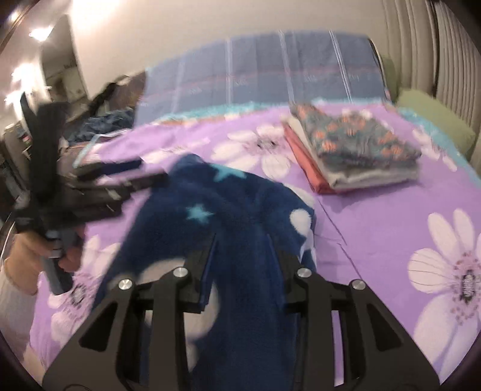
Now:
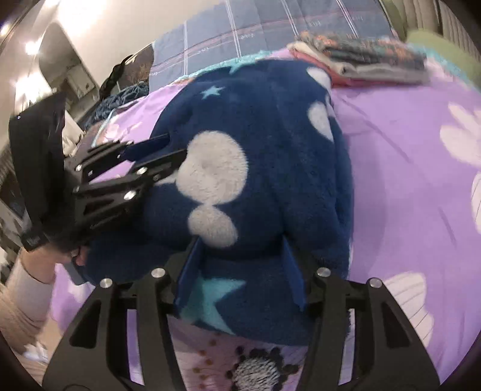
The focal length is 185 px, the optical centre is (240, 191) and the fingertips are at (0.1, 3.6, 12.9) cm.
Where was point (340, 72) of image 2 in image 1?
[331, 185]
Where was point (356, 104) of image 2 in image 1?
[337, 224]
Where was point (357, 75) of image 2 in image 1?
[348, 185]
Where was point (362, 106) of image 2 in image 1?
[343, 227]
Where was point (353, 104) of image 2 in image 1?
[335, 223]
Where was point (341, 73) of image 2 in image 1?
[331, 186]
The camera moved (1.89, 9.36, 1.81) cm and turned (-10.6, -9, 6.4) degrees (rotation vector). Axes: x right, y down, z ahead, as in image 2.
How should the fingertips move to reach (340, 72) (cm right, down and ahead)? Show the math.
In image 1: (331, 185)
Lens distortion: too large to triangulate
Depth by eye ≈ 18.1 cm
Right of the camera ≈ 13.2 cm
Down from the camera ≈ -15.8 cm
From the fingertips = (right, down, depth) − fingertips = (13.2, -15.8, 18.1) − (0.1, 3.6, 12.9) = (13.1, -19.4, 5.2) cm
Would closing now pinch that exact spot? no
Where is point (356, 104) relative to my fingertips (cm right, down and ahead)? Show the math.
In image 1: (337, 224)
Lens distortion: too large to triangulate
Depth by eye ≈ 17.4 cm
Right of the camera ≈ 14.0 cm
Down from the camera ≈ -10.6 cm
From the fingertips = (right, down, depth) − fingertips = (14.0, -10.6, 17.4) − (0.1, 3.6, 12.9) = (13.9, -14.2, 4.5) cm
Would closing now pinch that exact spot? no
